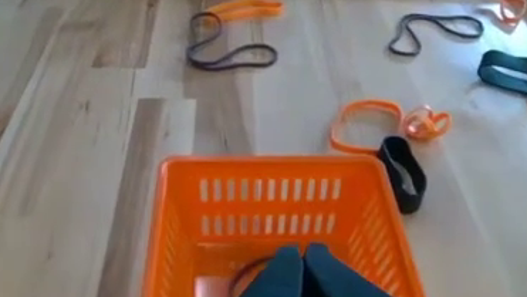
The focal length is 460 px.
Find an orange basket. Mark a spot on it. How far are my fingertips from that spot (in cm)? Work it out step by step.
Where the fingertips would meet: pixel (306, 264), depth ≈ 10.9 cm
Orange basket: pixel (242, 206), depth ≈ 24.9 cm
Ahead = object depth - fingertip depth = 24.9 - 10.9 = 14.0 cm
Right of the fingertips ≈ -2.1 cm
Down from the fingertips ≈ -0.7 cm
Straight-line distance = √(ahead² + right² + down²) = √(14.0² + (-2.1)² + (-0.7)²) = 14.2 cm
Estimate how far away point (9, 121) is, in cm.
32.6
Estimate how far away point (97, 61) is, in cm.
38.0
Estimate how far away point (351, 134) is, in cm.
33.6
